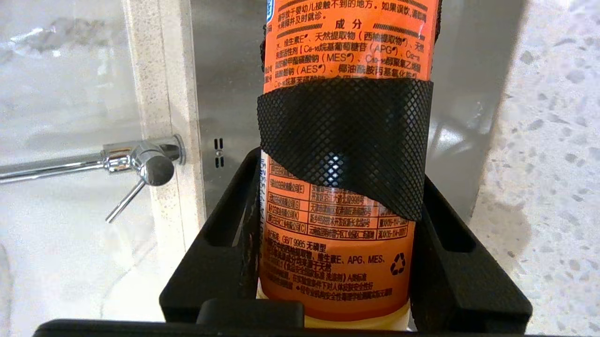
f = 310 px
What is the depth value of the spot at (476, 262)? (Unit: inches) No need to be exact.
3
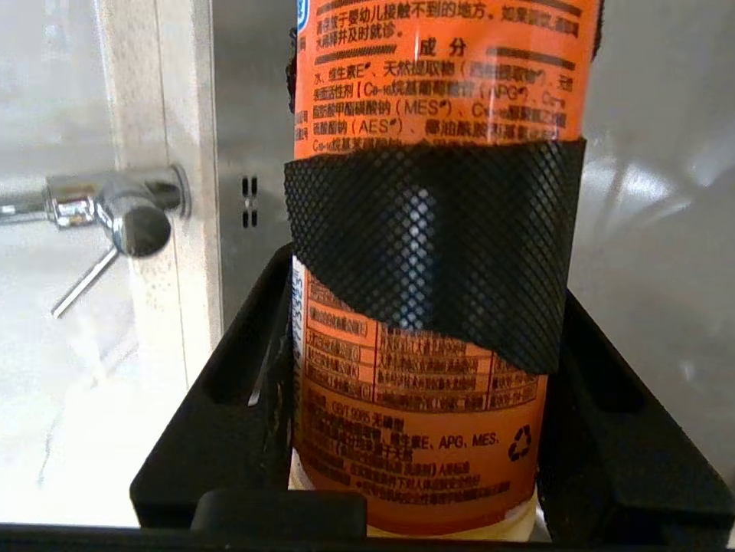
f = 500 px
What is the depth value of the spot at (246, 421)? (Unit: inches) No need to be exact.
3
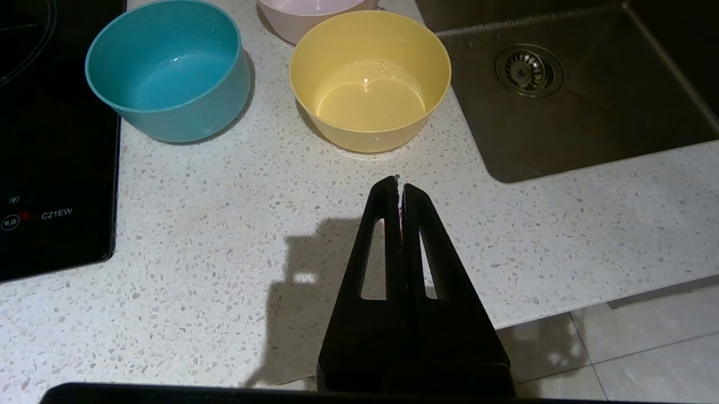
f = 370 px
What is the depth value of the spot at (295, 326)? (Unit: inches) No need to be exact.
9
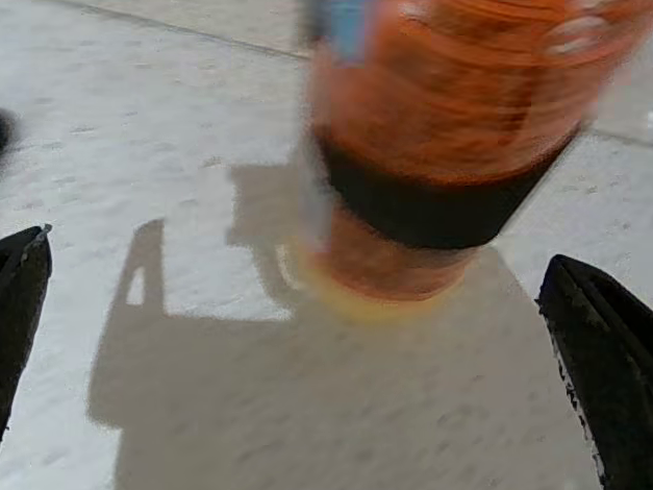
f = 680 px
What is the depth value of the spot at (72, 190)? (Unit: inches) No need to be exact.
8
